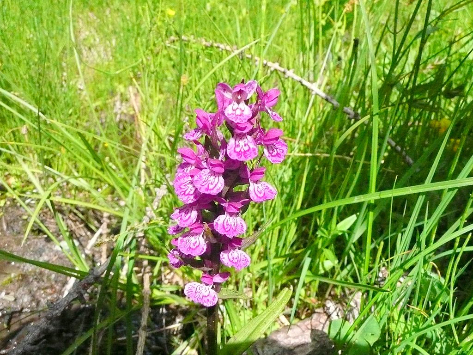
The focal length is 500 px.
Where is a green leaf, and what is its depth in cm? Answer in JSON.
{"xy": [343, 282], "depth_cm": 24.5}
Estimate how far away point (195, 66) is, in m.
0.350
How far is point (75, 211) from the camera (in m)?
0.356
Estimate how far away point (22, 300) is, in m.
0.305
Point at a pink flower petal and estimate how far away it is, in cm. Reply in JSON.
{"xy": [201, 294], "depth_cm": 21.6}
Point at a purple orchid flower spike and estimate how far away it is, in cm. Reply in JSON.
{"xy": [222, 184], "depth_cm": 20.3}
